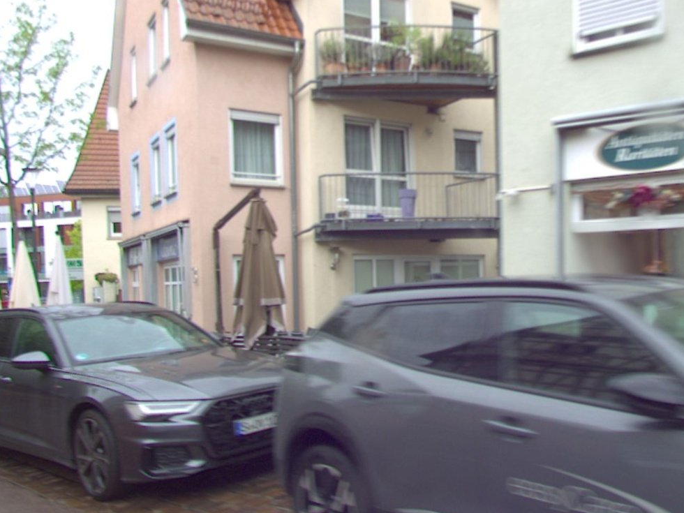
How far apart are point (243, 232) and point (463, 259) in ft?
16.2

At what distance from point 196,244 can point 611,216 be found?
869 centimetres

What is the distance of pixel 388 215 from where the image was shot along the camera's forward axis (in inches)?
587

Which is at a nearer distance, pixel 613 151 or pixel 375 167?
pixel 613 151

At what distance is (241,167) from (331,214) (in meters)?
2.05

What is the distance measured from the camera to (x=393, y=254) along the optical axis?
14.8 m

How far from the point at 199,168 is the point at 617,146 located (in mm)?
8705

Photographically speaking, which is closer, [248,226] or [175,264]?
[248,226]

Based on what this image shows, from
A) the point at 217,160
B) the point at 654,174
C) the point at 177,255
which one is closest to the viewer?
the point at 654,174

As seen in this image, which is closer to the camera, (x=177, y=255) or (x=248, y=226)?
(x=248, y=226)

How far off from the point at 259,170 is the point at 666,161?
940 centimetres

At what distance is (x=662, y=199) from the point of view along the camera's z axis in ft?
22.0

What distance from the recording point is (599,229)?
23.6 feet

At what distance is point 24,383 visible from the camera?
6315 mm

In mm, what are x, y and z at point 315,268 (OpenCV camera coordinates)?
(-492, 239, 14027)

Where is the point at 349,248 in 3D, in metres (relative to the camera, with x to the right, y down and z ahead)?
(0.18, -0.16, 14.40)

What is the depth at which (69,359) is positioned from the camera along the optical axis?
20.2 feet

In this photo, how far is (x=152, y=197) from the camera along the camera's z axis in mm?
17516

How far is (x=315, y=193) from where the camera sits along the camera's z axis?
14077 mm

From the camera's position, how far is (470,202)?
15598 mm

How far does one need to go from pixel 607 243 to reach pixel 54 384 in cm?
558

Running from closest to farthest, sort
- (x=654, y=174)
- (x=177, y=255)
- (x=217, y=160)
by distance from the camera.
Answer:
1. (x=654, y=174)
2. (x=217, y=160)
3. (x=177, y=255)

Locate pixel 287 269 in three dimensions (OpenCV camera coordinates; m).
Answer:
(-1.06, 0.25, 14.42)
